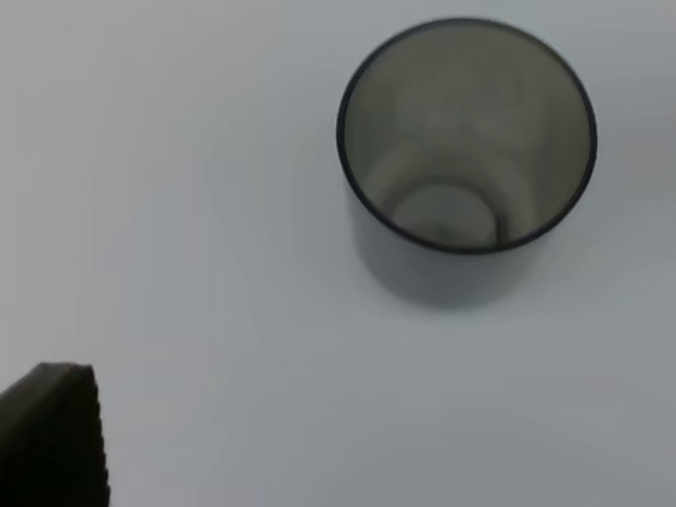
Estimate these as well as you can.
Is the grey cup at <466, 159> less than 0.5 m from where the fingers end? Answer: yes
